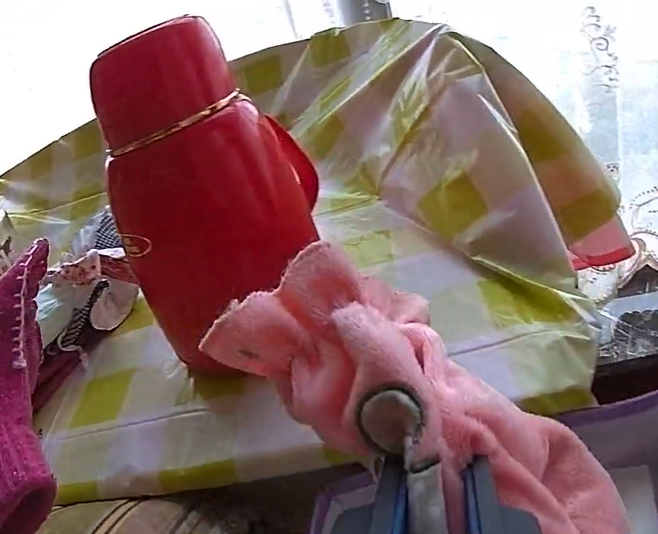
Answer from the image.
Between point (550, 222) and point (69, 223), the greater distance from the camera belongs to point (69, 223).
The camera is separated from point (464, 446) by 10.7 centimeters.
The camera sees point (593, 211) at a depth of 45.7 centimeters.
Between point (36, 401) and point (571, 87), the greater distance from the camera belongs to point (571, 87).
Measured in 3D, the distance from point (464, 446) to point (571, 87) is 73.8 centimeters.
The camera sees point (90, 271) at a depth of 39.4 centimeters.
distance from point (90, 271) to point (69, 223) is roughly 41.6 centimeters
